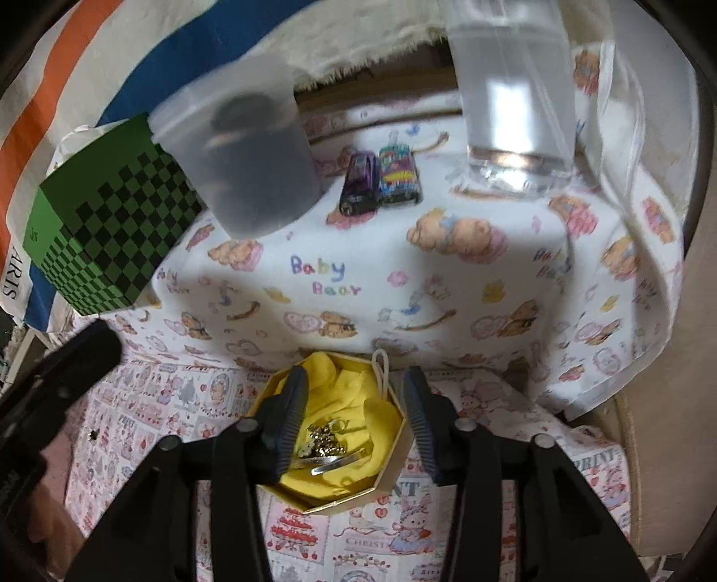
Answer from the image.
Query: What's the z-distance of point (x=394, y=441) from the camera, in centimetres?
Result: 14.8
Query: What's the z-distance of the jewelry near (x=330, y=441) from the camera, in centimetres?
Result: 18.5
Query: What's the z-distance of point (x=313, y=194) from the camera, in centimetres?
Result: 16.2
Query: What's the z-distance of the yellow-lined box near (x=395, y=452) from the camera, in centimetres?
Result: 14.8
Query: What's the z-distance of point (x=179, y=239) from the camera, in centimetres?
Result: 21.1
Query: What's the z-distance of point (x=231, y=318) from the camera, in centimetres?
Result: 19.9
